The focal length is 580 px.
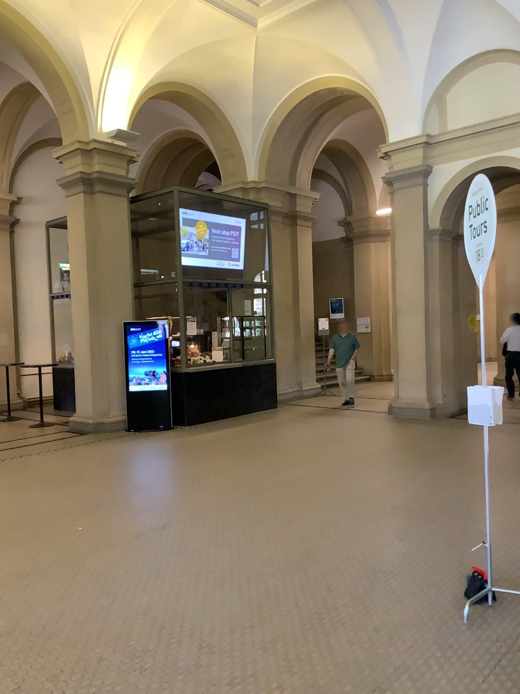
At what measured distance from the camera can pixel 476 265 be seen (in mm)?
3387

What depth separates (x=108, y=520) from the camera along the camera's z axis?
16.1 feet

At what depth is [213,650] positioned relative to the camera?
9.68 ft

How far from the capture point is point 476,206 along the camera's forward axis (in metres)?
3.21

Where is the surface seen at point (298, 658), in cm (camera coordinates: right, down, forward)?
(19, 158, 286)

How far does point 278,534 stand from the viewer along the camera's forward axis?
452 centimetres

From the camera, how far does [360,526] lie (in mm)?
4605

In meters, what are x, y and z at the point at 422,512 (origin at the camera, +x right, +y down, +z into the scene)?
(1.37, 1.44, 4.81)

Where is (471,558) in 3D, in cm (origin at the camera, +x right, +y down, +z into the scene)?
(142, 147, 386)

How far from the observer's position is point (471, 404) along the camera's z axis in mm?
3264

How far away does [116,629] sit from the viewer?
3.17 meters

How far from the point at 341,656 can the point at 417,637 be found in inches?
16.9

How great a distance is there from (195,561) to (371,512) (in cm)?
165

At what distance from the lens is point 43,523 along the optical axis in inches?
191
